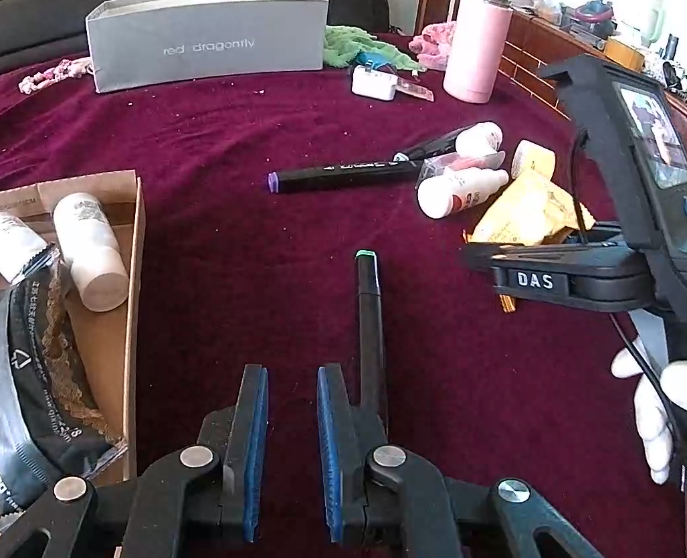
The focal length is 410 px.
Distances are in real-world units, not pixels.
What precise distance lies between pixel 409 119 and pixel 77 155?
1.079ft

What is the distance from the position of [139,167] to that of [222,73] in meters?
0.20

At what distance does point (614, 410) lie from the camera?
199 millimetres

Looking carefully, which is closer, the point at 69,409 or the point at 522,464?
the point at 69,409

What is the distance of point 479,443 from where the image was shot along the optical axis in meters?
0.18

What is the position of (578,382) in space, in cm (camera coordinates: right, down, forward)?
(14.2, 6.1, 21.1)

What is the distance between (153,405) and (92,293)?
0.06 metres

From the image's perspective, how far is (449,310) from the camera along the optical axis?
23.5 centimetres

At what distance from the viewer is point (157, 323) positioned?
198 mm

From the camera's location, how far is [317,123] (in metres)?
0.37

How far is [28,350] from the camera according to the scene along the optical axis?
12.7cm

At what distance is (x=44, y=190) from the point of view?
0.20m

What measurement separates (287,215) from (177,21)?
288 mm

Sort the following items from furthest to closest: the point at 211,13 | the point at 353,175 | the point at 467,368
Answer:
the point at 211,13
the point at 353,175
the point at 467,368

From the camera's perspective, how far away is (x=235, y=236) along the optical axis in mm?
251

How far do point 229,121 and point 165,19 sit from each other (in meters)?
0.15

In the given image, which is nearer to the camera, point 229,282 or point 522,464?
point 522,464

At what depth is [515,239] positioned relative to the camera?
0.773 feet

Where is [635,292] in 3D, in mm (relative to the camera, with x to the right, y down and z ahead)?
(118, 5, 134)

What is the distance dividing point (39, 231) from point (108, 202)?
0.171 feet

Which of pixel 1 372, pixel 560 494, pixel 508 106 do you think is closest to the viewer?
pixel 1 372

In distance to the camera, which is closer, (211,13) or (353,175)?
(353,175)

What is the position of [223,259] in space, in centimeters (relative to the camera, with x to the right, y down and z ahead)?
(-7.1, -1.2, 23.6)
